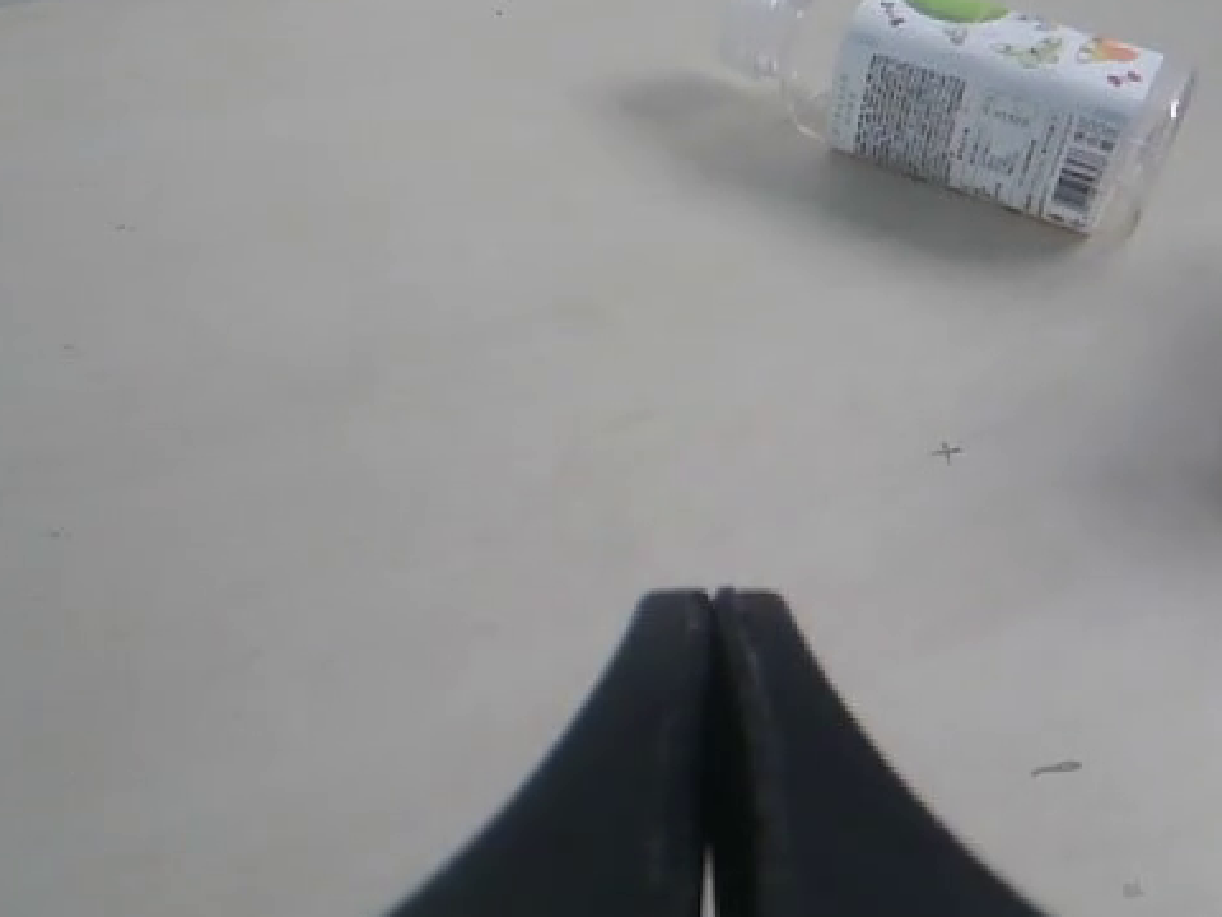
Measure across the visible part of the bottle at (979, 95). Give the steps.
Physical span: about 17.7 cm
Opposite edges: (729, 12), (1163, 157)
Apparent span = sqrt((1163 - 729)^2 + (157 - 12)^2) = 458 px
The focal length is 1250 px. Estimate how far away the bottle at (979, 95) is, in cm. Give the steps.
Distance = focal length * physical span / apparent span = 1250 * 17.7 / 458 = 48.3 cm
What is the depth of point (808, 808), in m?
0.079
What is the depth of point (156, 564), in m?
0.344
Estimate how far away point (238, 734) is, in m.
0.311
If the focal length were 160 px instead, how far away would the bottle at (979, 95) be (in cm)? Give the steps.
Distance = focal length * physical span / apparent span = 160 * 17.7 / 458 = 6.2 cm
